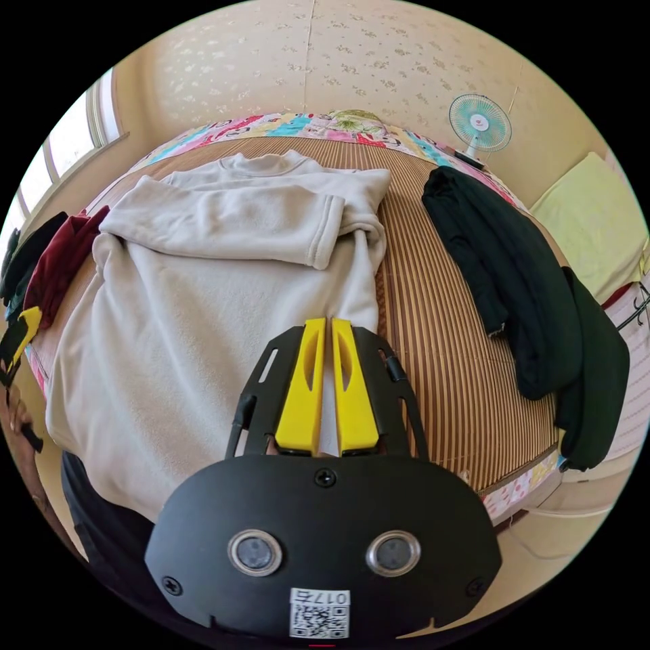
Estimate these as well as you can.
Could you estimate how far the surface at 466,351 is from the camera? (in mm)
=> Relative to the camera, the surface at 466,351 sits at a depth of 175 millimeters.
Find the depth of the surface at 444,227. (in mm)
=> From the lens, the surface at 444,227 is about 238 millimeters away.
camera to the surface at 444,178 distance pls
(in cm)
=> Looking through the camera, the surface at 444,178 is about 22.1 centimeters away.
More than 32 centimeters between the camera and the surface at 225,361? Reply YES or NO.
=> NO
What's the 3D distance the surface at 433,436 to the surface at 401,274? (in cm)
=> The distance of the surface at 433,436 from the surface at 401,274 is about 17.5 centimeters.
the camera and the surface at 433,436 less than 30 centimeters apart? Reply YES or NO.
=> YES
